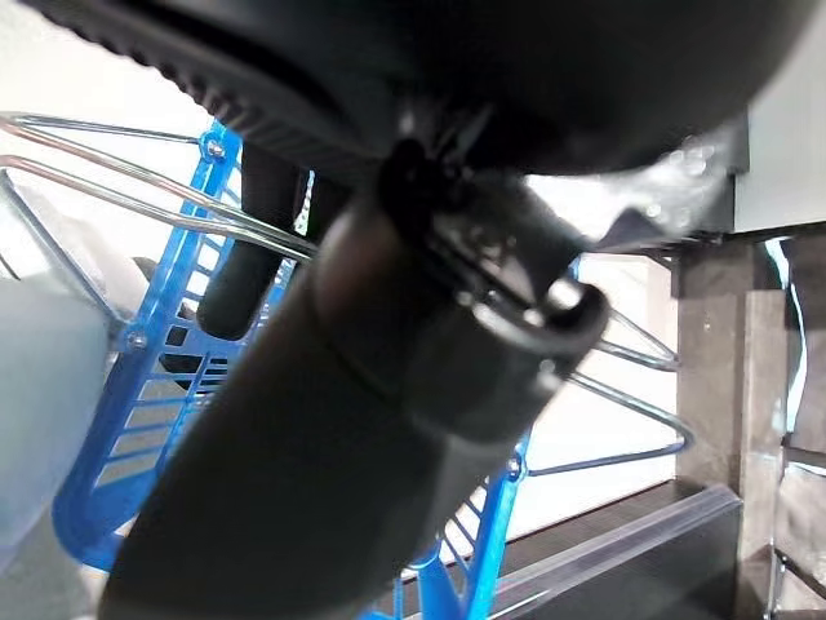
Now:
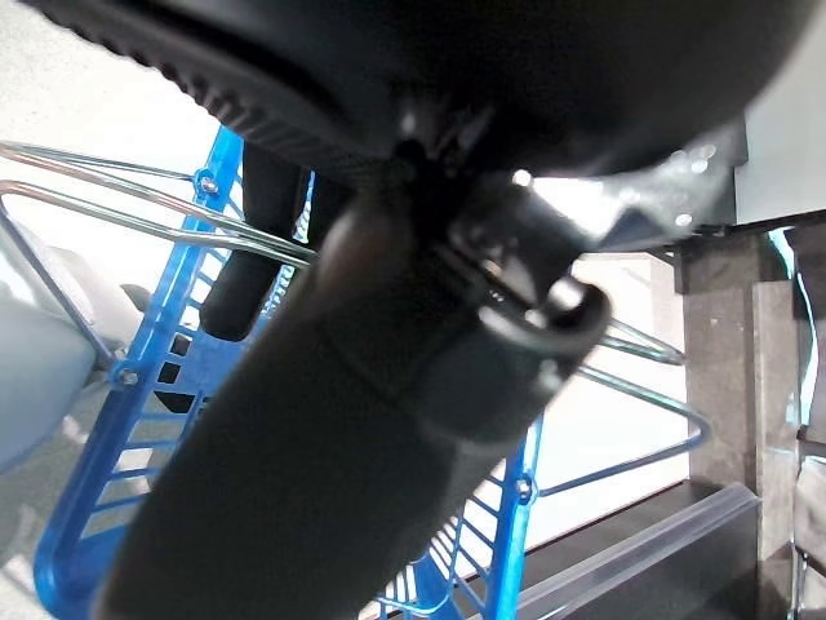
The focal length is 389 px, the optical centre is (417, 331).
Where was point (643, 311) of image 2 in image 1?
[639, 314]
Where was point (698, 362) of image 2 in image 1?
[690, 365]
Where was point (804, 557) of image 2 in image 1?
[783, 560]
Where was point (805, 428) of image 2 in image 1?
[790, 435]
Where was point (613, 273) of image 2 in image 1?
[611, 274]
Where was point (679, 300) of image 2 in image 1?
[674, 304]
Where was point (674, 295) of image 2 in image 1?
[669, 299]
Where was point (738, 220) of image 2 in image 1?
[736, 228]
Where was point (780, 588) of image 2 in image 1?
[757, 588]
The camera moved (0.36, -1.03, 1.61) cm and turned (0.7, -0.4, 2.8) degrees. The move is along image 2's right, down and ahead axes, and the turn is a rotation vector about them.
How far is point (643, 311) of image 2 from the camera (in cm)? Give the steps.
Same point in image 1: (639, 314)
Lens distortion: small
Without the rotation = (639, 314) rotated by (-0.7, 0.4, -2.8) degrees = (641, 308)
Disparity in y = 308 - 311 = -3 px, too small to triangulate
Estimated depth ≈ 88.0 cm
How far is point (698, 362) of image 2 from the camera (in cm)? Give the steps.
Same point in image 1: (690, 365)
Lens distortion: small
Without the rotation = (690, 365) rotated by (-0.7, 0.4, -2.8) degrees = (696, 356)
Disparity in y = 356 - 362 = -6 px, too small to triangulate
Estimated depth ≈ 92.0 cm
